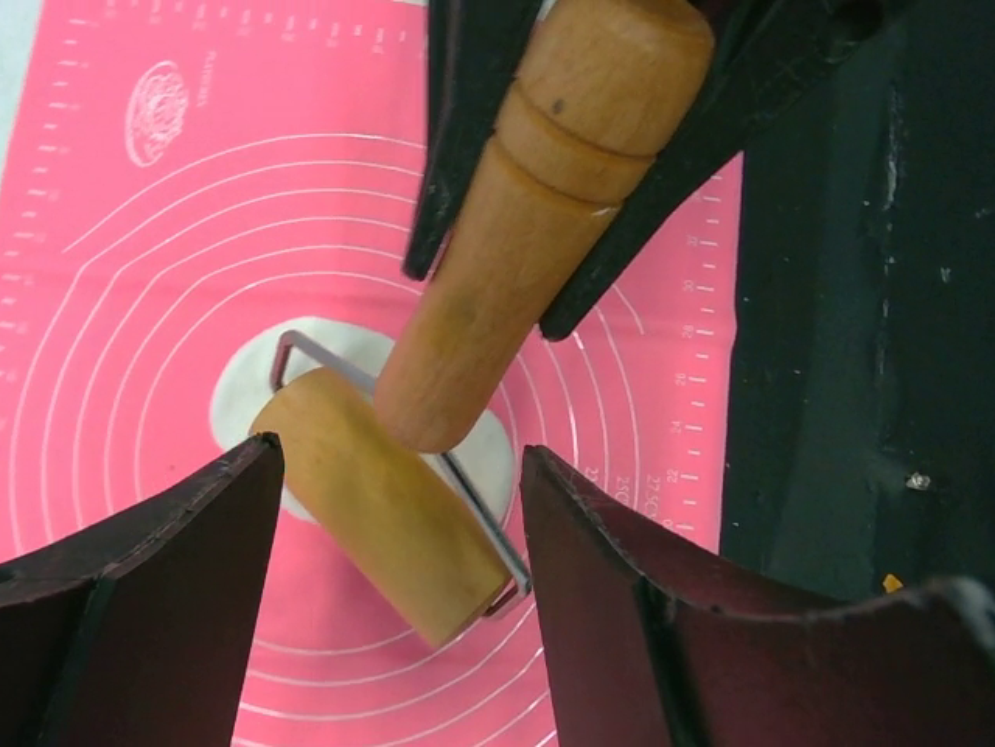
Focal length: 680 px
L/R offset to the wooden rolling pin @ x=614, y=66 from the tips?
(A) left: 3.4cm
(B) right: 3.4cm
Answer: B
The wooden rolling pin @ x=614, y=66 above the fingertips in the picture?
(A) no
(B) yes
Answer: B
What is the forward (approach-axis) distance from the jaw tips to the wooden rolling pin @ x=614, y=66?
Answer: 2.0cm
